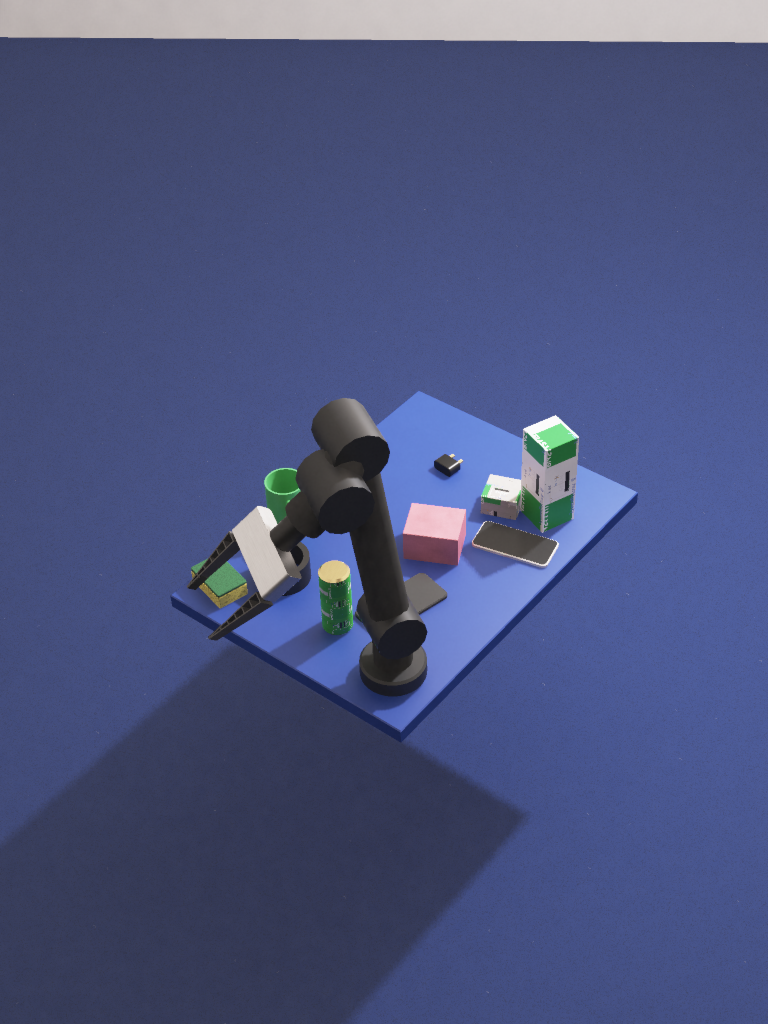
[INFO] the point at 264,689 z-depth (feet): 11.7
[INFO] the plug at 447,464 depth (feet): 10.1
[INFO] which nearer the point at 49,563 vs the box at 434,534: box at 434,534
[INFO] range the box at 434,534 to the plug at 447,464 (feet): 0.8
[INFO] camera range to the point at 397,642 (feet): 8.5
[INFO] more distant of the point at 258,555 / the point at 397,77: point at 397,77
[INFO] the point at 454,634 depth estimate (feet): 9.1
